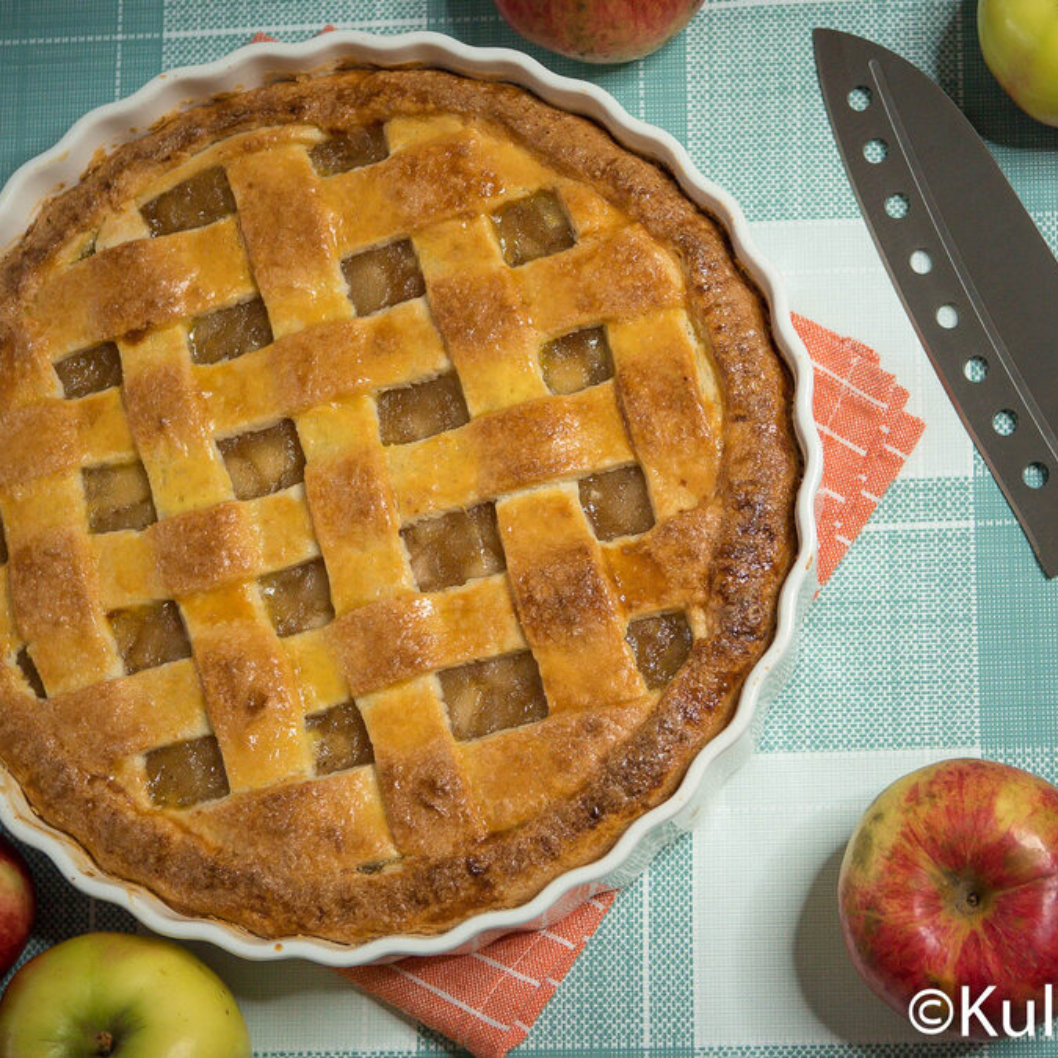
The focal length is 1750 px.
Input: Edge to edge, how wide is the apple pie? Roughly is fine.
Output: About 238 mm across.
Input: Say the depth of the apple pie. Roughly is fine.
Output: Looks like 463 mm.
